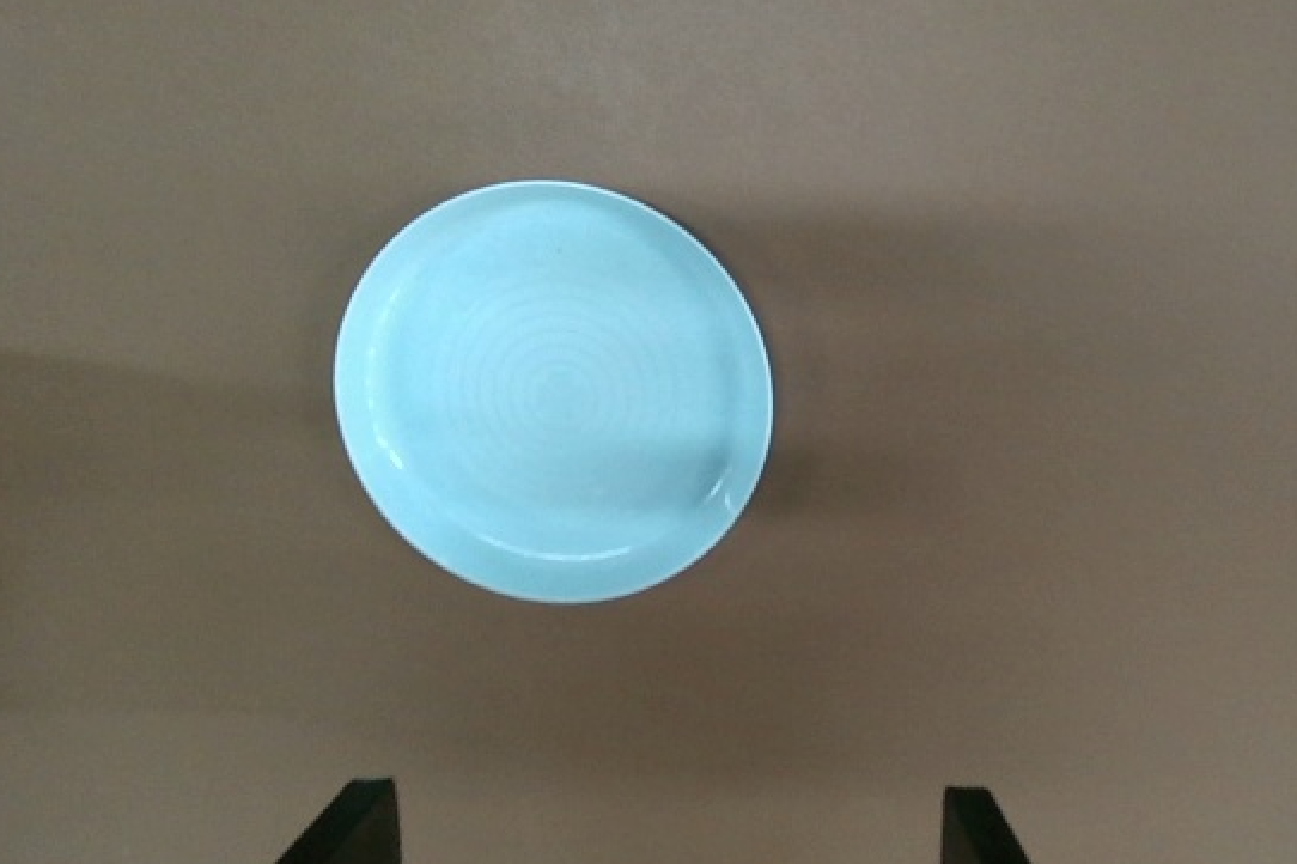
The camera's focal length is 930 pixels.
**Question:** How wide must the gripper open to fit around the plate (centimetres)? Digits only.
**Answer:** 18.5

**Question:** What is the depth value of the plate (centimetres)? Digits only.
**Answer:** 40.5

